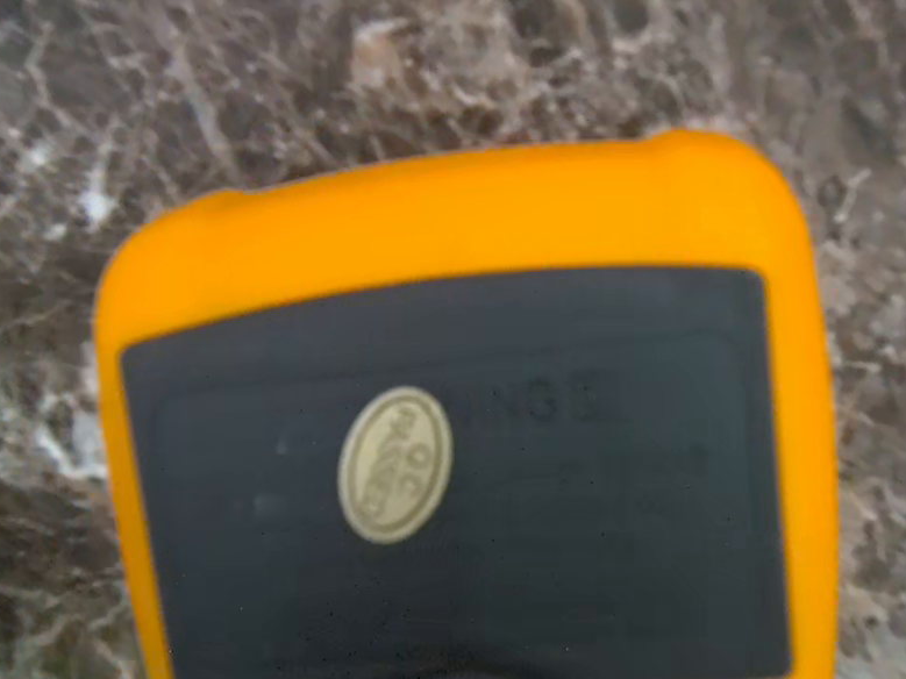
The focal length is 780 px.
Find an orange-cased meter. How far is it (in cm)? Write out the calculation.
Pixel: (470, 433)
Edges: (145, 650), (837, 579)
Size in pixels = √((837 - 145)² + (650 - 579)²) = 696 px
True size ≈ 5.7 cm
Distance from the camera = focal length · true size / size in pixels = 780 · 5.7 / 696 = 6.4 cm
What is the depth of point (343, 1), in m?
0.092
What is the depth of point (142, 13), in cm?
9.4
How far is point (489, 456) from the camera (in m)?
0.060
